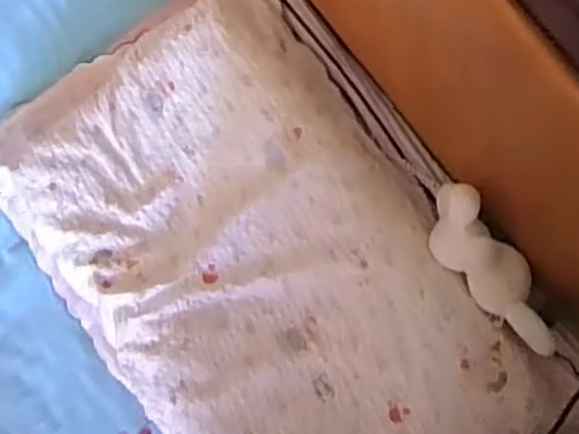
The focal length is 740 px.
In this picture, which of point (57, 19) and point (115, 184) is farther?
point (57, 19)

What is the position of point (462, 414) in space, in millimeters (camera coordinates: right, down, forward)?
(167, 191, 707)

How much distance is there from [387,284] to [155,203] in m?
0.26

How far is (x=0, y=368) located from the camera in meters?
0.88

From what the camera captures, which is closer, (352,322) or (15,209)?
(352,322)

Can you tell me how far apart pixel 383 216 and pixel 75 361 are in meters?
0.41

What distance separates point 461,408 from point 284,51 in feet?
1.37

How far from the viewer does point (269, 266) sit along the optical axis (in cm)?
77.6

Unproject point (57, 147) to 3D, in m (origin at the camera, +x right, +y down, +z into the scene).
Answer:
(-0.250, -0.075, 0.807)

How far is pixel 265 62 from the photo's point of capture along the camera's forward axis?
0.79 metres

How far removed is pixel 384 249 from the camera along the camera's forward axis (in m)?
0.73

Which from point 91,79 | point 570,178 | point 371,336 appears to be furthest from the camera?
point 91,79

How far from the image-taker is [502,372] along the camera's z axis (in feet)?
2.31

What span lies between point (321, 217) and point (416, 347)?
0.16m

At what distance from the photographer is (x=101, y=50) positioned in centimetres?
89.3

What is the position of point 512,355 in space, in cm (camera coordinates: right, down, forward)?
(21.6, 13.5, 70.7)

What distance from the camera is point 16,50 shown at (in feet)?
2.97

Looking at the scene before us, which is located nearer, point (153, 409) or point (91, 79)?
point (153, 409)

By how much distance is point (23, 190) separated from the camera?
81.3 centimetres

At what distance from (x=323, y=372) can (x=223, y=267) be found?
150mm

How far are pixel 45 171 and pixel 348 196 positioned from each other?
328mm

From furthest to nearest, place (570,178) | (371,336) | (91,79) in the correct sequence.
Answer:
1. (91,79)
2. (371,336)
3. (570,178)

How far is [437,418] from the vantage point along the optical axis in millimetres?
707
